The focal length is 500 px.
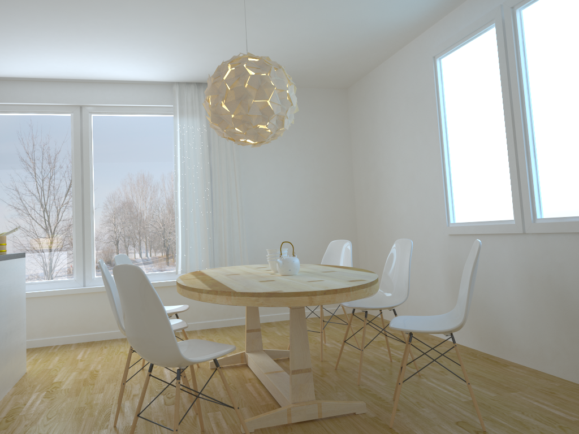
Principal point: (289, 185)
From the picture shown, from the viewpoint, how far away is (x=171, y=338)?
81.4 inches

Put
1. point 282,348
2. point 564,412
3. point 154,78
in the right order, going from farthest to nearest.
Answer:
point 154,78 > point 282,348 > point 564,412

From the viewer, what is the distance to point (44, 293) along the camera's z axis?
4.97 meters

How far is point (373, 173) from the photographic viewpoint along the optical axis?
5.54m

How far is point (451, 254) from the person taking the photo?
417 centimetres

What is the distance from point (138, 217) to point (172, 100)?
1.34 metres

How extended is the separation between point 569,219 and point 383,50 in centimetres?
255

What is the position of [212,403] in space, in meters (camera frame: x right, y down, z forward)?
(-0.46, 1.31, 2.99)

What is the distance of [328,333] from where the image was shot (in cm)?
481

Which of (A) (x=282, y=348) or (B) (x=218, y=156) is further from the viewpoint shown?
(B) (x=218, y=156)

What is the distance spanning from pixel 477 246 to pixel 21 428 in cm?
267

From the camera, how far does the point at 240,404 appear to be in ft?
9.69

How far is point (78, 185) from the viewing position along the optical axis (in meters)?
5.26

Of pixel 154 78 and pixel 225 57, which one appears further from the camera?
pixel 154 78

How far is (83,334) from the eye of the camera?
16.6 feet

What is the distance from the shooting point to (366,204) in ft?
18.8

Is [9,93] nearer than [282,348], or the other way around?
[282,348]

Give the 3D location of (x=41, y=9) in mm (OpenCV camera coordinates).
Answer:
(-1798, -1278, 3628)

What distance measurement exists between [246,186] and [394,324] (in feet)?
10.7

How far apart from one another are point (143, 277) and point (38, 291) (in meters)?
3.51

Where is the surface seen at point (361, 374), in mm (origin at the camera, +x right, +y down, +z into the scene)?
(491, 1290, 3405)

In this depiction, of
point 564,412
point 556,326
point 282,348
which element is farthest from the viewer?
point 282,348

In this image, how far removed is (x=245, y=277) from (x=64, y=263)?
113 inches
